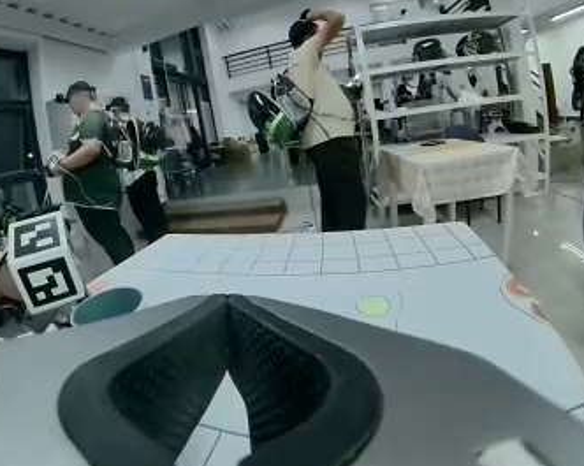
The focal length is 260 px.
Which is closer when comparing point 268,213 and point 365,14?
point 268,213

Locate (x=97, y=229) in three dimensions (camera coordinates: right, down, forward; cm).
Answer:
(-121.7, 3.8, 143.5)

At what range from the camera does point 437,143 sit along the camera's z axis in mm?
1820

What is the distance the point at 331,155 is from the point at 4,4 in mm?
3333

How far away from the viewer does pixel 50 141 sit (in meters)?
1.995

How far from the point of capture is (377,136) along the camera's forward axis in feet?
7.693

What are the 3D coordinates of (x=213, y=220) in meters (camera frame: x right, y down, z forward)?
(-0.913, -0.124, 3.079)

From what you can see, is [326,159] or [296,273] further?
[326,159]

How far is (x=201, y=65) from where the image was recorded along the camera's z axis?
506.4 cm

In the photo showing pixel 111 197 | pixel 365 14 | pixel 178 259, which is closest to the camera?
pixel 178 259

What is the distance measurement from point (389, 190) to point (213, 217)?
78.24 inches

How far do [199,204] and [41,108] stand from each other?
7.337 feet

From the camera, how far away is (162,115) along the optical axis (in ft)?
12.834

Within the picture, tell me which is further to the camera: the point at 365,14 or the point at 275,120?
the point at 365,14

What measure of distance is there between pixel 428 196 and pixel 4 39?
3851 millimetres

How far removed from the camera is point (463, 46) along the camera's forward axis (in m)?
2.092

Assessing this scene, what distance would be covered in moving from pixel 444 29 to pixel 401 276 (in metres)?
3.031

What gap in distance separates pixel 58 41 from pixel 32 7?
584 mm

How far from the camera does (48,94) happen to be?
6.036ft

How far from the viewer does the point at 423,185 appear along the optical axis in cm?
133.1

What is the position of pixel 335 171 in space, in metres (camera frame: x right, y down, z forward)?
(0.258, -0.348, 1.552)

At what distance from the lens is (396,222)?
7.277ft

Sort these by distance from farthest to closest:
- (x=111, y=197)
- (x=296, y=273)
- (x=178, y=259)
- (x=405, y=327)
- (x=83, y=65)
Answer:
(x=83, y=65) > (x=111, y=197) > (x=178, y=259) > (x=296, y=273) > (x=405, y=327)
